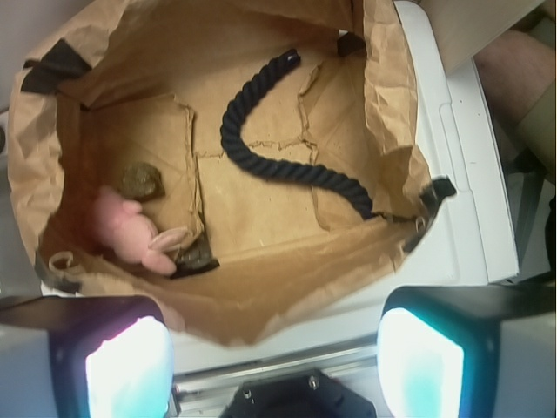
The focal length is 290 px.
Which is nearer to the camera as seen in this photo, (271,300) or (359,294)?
(271,300)

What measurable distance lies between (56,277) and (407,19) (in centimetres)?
33.6

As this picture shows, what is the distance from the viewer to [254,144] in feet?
0.85

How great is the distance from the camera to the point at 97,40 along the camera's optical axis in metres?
0.16

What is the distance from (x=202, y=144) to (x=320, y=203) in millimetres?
119

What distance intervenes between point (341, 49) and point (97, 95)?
0.711 feet

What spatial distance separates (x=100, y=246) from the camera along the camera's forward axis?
23.0cm

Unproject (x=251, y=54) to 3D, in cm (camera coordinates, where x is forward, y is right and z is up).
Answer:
(25.2, -1.2, 14.1)

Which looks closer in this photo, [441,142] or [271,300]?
[271,300]

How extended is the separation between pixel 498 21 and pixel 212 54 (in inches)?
8.73

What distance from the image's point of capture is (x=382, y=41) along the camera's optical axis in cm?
14.6

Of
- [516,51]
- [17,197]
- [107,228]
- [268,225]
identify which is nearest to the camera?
[17,197]

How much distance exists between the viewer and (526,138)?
1.406 feet

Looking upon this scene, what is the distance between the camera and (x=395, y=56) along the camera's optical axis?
147mm

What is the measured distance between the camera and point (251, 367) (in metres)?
0.26

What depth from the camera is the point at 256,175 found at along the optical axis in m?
0.26

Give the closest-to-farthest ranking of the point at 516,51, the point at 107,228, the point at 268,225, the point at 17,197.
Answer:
the point at 17,197, the point at 107,228, the point at 268,225, the point at 516,51

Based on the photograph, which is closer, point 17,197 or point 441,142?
point 17,197

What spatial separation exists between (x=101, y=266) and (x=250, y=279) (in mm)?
115

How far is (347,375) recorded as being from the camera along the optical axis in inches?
10.03

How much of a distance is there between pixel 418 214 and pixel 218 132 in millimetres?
183

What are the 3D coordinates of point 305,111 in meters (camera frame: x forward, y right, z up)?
(0.250, 0.036, 0.088)

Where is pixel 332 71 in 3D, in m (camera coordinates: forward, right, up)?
(0.249, 0.059, 0.124)
